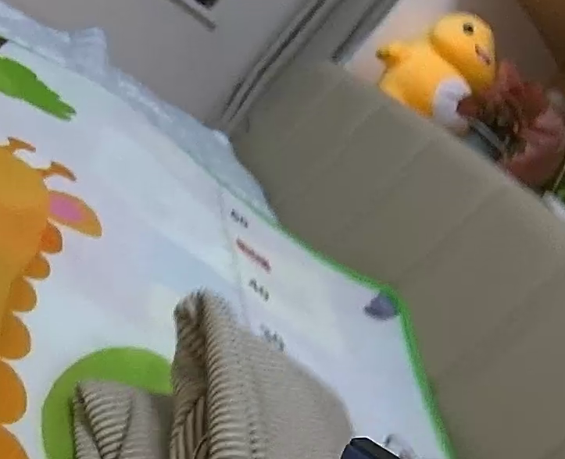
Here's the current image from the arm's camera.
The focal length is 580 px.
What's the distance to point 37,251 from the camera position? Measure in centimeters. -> It's about 37.0 cm away.
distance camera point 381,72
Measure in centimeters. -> Close to 144.5 cm.
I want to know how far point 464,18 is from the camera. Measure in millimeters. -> The depth is 1356 mm.
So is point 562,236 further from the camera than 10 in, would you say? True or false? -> true
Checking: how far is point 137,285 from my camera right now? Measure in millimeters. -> Estimated at 441 mm.
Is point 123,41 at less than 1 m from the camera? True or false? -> false
